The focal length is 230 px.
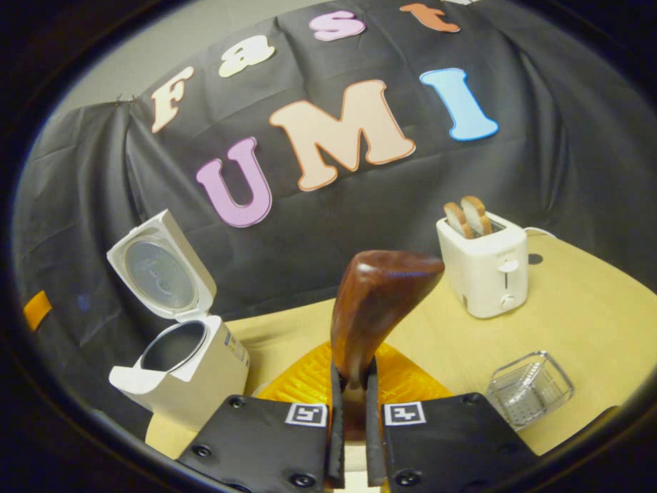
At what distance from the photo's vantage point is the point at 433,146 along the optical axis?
56.8 centimetres

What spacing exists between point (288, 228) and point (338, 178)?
9.50 inches

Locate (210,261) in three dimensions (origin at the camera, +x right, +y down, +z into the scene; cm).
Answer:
(-47.1, 6.7, 82.7)

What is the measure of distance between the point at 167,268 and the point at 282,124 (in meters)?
0.551

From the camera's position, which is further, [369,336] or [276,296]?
[276,296]

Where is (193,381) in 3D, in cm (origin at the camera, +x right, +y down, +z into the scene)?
(-20.2, 21.5, 23.0)

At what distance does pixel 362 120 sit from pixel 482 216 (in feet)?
1.497

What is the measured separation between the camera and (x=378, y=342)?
0.279 ft

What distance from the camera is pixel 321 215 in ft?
2.308

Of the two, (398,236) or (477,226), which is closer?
(477,226)

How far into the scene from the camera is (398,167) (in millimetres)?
613

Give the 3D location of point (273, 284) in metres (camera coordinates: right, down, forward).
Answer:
(-0.206, 0.158, 0.821)

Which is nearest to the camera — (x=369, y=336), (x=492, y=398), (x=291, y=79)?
(x=369, y=336)

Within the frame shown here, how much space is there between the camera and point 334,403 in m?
0.073

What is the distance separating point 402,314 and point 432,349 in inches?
14.03

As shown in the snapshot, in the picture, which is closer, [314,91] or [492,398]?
[492,398]

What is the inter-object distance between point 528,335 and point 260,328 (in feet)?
2.215

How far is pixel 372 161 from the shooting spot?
24.38 inches

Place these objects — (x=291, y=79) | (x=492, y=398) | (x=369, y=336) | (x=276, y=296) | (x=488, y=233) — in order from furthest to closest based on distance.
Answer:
(x=276, y=296), (x=291, y=79), (x=488, y=233), (x=492, y=398), (x=369, y=336)

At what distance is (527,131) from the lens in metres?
0.436

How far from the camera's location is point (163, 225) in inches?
13.20

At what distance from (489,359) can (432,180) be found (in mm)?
558

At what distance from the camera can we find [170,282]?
40.0cm
